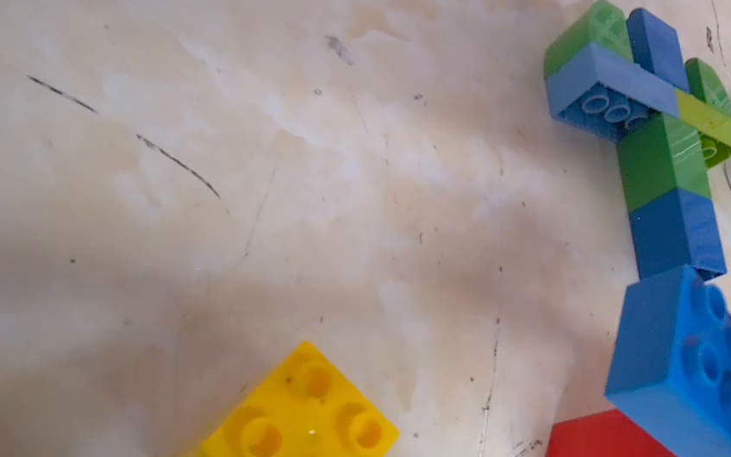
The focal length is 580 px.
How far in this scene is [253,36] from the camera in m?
0.220

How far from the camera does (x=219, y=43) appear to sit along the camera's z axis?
214 mm

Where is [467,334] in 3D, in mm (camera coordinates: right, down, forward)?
(37, 36, 212)

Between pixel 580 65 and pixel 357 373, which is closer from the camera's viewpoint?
pixel 357 373

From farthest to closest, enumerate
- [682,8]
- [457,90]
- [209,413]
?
[682,8] → [457,90] → [209,413]

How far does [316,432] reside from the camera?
137mm

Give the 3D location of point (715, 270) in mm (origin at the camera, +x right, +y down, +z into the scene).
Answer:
(166, 16, 249)

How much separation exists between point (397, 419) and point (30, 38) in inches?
5.28

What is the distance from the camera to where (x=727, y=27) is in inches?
16.85

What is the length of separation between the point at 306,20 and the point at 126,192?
88mm

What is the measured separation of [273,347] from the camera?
7.15 inches

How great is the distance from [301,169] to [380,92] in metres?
0.048

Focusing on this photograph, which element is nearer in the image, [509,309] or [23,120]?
[23,120]

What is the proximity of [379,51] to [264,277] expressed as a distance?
10.1 cm

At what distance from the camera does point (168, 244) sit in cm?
18.2

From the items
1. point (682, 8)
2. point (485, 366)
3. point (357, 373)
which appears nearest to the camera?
point (357, 373)

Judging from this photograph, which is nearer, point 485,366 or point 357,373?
point 357,373

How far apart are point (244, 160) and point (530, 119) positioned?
135 millimetres

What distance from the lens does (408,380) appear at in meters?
0.195

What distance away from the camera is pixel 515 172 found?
0.837 ft

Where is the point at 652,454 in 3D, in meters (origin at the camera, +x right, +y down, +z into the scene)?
(0.087, 0.065, 0.159)

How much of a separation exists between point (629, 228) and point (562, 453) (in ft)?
0.428

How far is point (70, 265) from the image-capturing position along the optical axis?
17.0cm
